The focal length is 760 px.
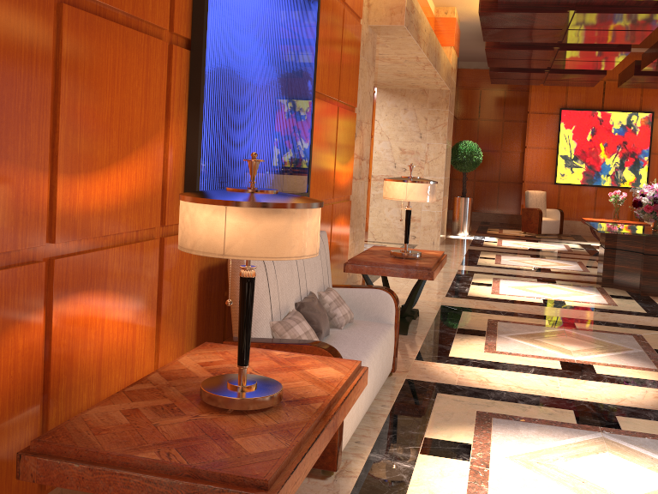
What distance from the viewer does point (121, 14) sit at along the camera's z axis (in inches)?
106

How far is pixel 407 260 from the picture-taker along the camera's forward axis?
6.36 m

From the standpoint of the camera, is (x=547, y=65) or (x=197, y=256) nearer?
(x=197, y=256)

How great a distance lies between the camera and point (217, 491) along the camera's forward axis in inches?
75.4

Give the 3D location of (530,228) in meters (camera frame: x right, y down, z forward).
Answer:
(4.44, -0.41, 16.78)

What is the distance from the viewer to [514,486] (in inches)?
136

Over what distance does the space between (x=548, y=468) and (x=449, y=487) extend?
59cm

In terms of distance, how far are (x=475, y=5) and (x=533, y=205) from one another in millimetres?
5598

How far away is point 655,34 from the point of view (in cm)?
1459

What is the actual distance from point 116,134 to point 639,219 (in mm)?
15569

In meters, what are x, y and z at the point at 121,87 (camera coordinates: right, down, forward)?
(-0.75, -0.57, 2.69)

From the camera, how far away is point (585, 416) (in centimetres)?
450

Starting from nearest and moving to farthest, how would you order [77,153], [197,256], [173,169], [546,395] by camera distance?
1. [77,153]
2. [173,169]
3. [197,256]
4. [546,395]

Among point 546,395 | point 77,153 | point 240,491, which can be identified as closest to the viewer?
point 240,491

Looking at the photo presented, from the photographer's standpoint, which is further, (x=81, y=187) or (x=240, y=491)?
(x=81, y=187)

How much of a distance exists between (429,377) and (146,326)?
2518 millimetres

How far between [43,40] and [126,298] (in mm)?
1053

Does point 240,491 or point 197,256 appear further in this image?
point 197,256

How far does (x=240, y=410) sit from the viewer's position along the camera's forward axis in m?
2.41

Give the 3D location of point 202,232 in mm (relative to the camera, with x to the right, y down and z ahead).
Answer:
(-374, -42, 2240)

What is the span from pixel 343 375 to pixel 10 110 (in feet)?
4.90

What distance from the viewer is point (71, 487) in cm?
201

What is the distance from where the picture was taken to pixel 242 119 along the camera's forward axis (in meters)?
3.82
